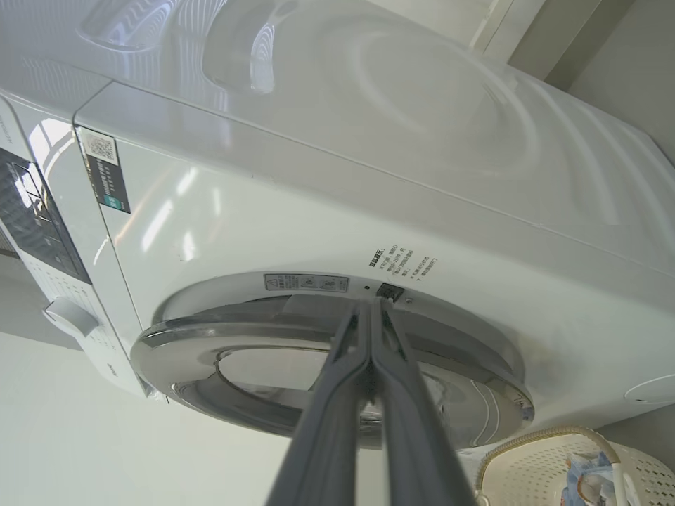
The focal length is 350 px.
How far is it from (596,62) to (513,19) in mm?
206

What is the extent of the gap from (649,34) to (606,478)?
0.778 meters

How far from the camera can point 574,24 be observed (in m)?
0.721

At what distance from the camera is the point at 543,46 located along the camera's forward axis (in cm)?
80.5

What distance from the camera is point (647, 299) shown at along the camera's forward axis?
278 millimetres

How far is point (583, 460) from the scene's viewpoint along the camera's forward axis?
0.444 metres

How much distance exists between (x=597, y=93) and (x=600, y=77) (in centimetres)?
3.4

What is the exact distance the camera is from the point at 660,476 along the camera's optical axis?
37.7 cm

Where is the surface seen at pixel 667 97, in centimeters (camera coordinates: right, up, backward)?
(56.3, 26.7, -53.9)

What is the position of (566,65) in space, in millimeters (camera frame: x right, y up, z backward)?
(526, 434, -755)

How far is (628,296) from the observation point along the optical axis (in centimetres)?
27.2

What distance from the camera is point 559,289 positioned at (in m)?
0.262

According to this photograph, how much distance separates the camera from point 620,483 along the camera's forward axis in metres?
0.364

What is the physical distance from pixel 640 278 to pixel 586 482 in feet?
1.191

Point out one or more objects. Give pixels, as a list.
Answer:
- knob (71, 318)
- control panel (29, 204)
